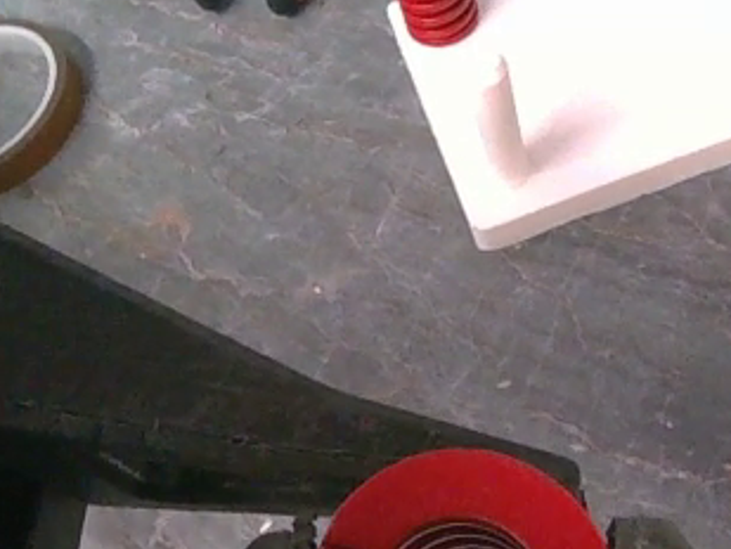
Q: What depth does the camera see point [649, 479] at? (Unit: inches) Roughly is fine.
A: It's 11 in away.
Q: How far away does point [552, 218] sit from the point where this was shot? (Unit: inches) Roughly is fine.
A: The depth is 12 in.
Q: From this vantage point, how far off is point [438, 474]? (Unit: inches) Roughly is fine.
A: The camera is 4 in from point [438, 474].
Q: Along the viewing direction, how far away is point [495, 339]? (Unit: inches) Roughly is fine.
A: Roughly 12 in from the viewpoint.
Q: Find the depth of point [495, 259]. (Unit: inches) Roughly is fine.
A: Close to 13 in.
